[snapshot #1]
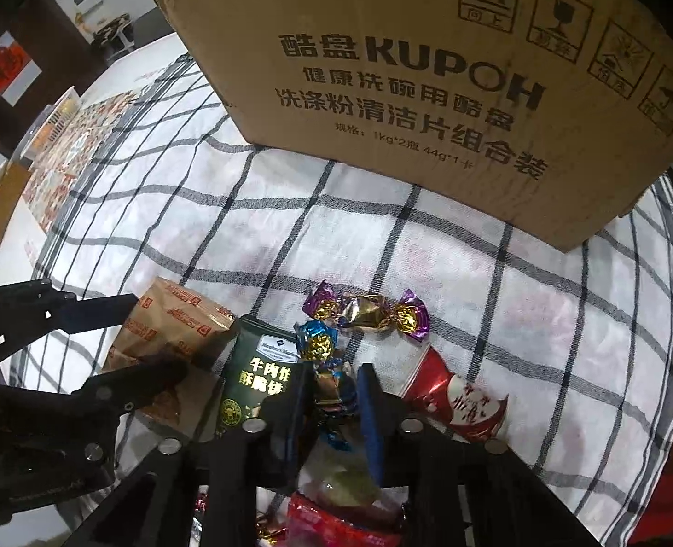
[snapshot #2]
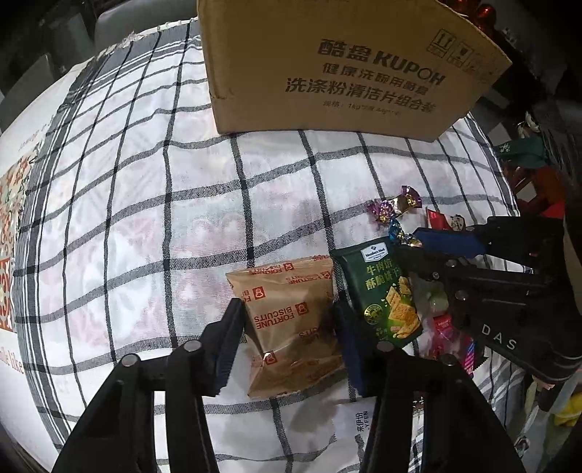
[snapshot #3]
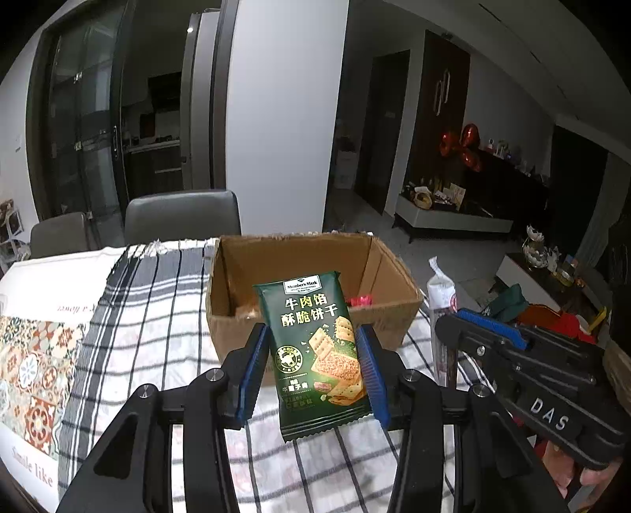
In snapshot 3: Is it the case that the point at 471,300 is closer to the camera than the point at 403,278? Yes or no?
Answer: No.
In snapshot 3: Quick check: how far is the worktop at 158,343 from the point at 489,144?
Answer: 343.3 centimetres.
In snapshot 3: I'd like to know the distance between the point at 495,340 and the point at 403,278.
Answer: 19.6 centimetres.
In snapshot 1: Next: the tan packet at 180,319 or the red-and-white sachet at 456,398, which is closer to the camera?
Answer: The red-and-white sachet.
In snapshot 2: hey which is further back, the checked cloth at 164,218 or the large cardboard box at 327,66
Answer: The checked cloth.
